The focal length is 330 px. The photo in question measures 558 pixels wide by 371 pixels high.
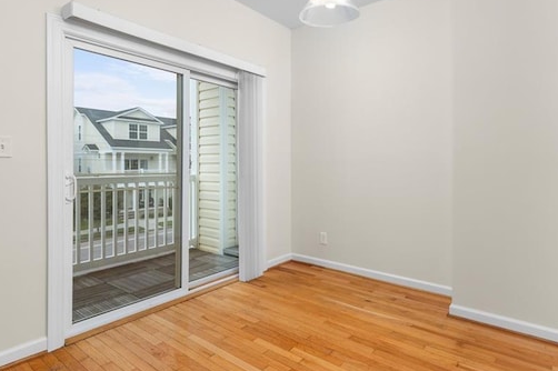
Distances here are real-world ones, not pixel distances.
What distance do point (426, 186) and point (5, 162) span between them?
3108 millimetres

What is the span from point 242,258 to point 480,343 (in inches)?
85.6

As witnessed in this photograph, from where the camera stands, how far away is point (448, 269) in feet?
9.39

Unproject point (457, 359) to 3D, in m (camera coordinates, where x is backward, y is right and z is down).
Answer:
(-1.98, 1.10, 1.06)

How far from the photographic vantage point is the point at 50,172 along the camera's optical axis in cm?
222

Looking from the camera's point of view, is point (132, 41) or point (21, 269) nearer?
point (21, 269)

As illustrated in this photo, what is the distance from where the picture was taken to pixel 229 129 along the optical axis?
3.69 m

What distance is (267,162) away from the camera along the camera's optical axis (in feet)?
12.3

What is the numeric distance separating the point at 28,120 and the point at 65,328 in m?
1.37

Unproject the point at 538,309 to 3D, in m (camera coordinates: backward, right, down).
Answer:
(-2.17, 1.80, 0.85)

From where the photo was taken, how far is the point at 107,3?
7.88 ft

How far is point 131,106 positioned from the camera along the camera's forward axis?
2.77 m

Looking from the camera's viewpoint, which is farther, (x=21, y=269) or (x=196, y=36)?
(x=196, y=36)

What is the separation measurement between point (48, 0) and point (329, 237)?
3.12m

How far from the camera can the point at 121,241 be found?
9.93 ft

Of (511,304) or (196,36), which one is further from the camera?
(196,36)

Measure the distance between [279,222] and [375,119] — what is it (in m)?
1.63

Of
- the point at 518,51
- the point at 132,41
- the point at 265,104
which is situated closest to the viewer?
the point at 518,51

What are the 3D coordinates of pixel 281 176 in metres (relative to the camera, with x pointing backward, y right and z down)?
(-3.93, 0.05, -0.12)

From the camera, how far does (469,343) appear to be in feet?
7.03

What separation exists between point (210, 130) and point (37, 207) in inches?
75.9

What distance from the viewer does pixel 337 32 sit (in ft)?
11.4

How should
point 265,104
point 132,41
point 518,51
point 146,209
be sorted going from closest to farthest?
1. point 518,51
2. point 132,41
3. point 146,209
4. point 265,104
